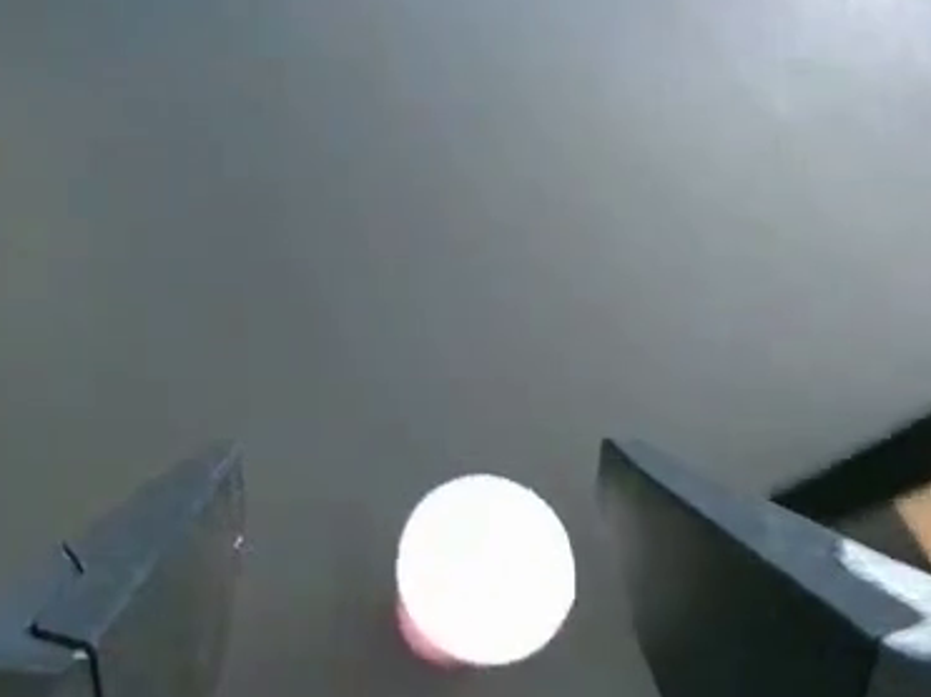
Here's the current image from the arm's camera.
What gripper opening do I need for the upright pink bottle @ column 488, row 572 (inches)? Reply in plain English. The estimated width of the upright pink bottle @ column 488, row 572 is 1.1 inches.
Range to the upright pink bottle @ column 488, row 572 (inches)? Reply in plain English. Measured from the camera, the upright pink bottle @ column 488, row 572 is 4.9 inches away.
